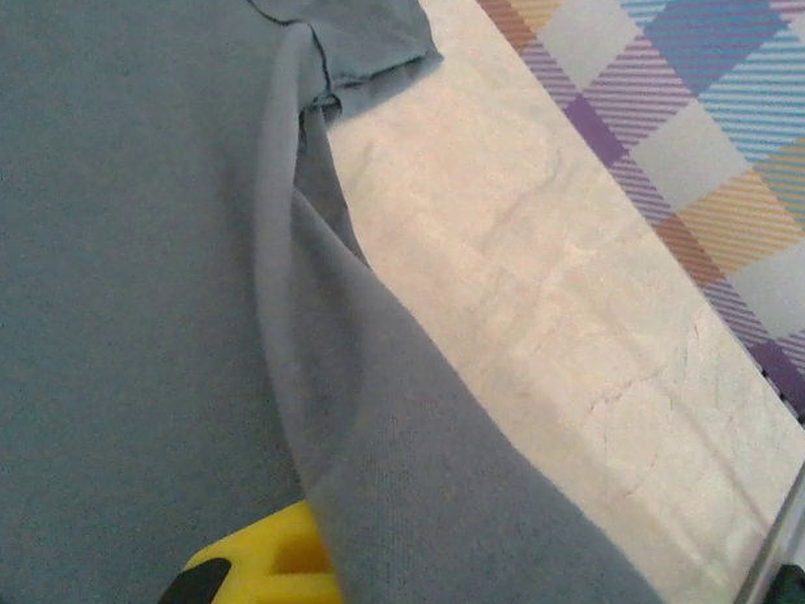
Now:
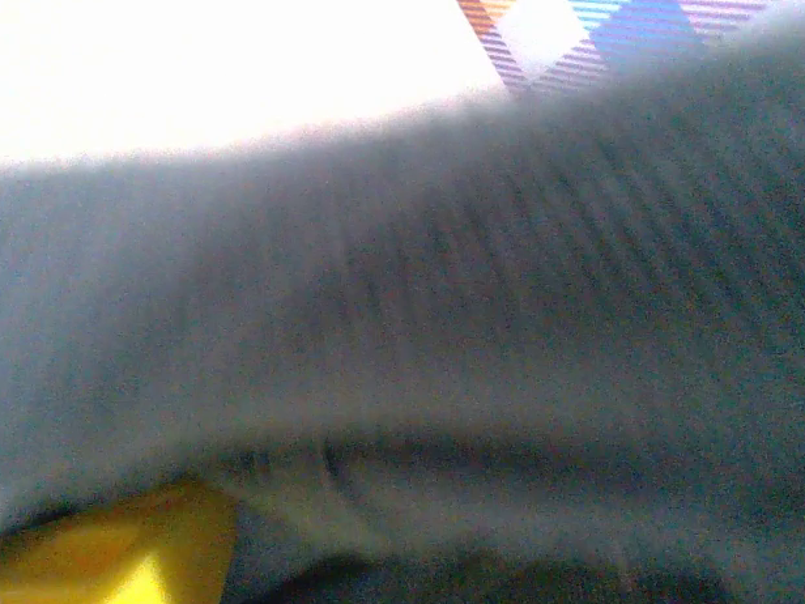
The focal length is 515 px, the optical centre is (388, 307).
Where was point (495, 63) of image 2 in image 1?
[542, 75]
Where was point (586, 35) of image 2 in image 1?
[639, 32]
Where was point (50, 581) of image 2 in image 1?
on the gripper
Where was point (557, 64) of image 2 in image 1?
[610, 67]
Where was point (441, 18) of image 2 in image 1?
[475, 41]
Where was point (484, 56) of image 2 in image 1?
[527, 72]
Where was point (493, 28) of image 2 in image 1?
[535, 39]
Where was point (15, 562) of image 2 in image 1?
on the gripper
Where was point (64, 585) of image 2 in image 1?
on the gripper
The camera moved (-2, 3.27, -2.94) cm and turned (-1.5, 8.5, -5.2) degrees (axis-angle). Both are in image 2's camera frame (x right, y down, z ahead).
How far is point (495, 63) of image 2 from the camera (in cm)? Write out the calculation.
Same point in image 1: (542, 75)
Lens distortion: small
With the camera's turn undone = (542, 75) rotated by (1.5, -8.5, 5.2) degrees = (483, 78)
Disparity in y = 78 − 63 = 15 px
Pixels from centre = 78 − 307 = -229 px
Depth = (focal length × move down − pixels from centre × move ahead) ÷ disparity = (515 × 3.27 − (-229) × (-2.94)) ÷ 15 = (1684.05 − 673.26) ÷ 15 = 1010.79 ÷ 15 = 67.4 cm
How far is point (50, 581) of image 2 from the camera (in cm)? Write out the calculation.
Same point in image 1: it moves with the camera, so can't triangulate
Estimated depth ≈ 6.0 cm
